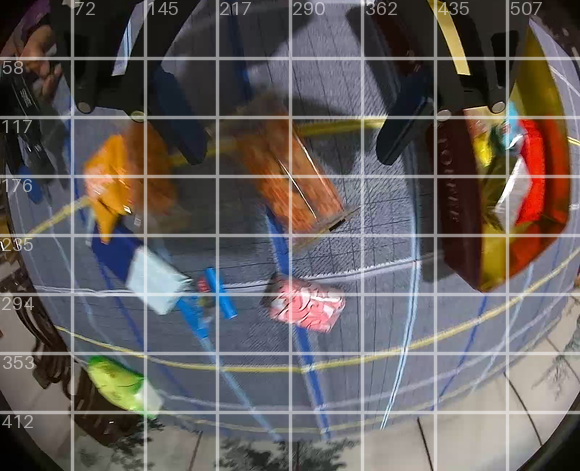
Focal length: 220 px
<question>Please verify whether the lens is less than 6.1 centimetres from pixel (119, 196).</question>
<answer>No.</answer>
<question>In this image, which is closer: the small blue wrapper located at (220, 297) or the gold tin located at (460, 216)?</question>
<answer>gold tin</answer>
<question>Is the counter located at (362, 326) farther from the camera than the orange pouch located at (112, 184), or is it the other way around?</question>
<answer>counter</answer>
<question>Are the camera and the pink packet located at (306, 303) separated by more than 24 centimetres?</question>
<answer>No.</answer>
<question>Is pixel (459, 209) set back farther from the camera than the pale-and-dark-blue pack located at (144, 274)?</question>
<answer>No.</answer>
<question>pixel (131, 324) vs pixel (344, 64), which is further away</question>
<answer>pixel (131, 324)</answer>
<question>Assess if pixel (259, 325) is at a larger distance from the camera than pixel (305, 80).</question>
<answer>Yes.</answer>
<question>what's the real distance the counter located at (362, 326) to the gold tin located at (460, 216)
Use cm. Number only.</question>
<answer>12.5</answer>
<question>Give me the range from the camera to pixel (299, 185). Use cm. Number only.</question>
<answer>13.1</answer>
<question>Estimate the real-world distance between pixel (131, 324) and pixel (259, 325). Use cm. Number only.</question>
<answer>17.1</answer>
